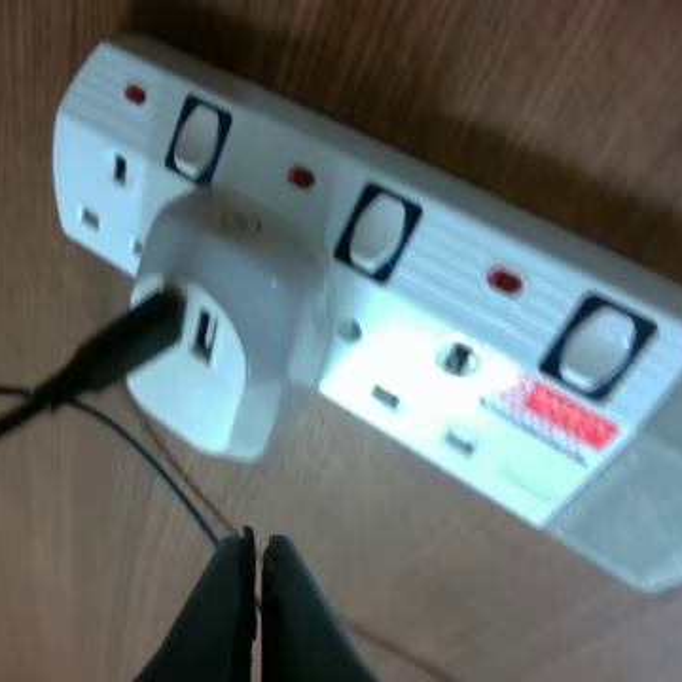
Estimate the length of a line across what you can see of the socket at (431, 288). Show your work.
Real size ≈ 6.8 cm
Endpoints: (366, 421), (481, 190)
Size in pixels = √((481 − 366)² + (421 − 190)²) = 258 px
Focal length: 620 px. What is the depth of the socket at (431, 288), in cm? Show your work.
Depth = focal length × real size / size in pixels = 620 × 6.8 / 258 = 16.3 cm
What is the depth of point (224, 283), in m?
0.134
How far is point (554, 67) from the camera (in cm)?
12.9
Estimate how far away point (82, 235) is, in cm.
20.5
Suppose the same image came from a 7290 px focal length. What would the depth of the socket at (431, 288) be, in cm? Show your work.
Depth = focal length × real size / size in pixels = 7290 × 6.8 / 258 = 192.1 cm
